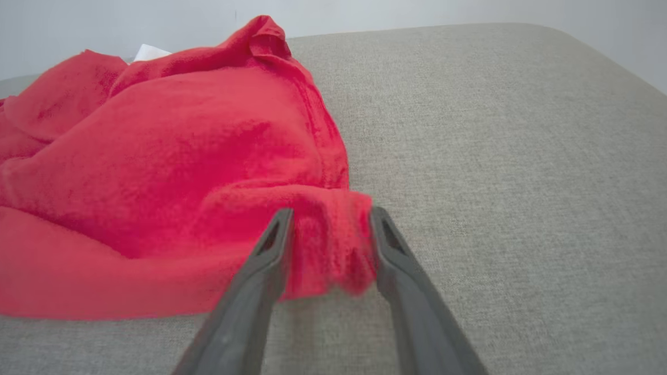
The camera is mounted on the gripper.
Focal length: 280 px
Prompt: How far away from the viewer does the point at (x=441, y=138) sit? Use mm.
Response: 196 mm.

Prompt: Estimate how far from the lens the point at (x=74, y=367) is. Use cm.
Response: Around 12.3 cm.

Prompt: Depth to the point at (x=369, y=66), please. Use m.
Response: The camera is 0.281 m from the point at (x=369, y=66).

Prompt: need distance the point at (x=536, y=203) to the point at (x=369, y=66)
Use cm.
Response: It's about 19.6 cm.

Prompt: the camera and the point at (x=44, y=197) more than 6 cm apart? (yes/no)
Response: yes

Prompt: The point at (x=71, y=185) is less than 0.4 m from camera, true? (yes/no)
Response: yes

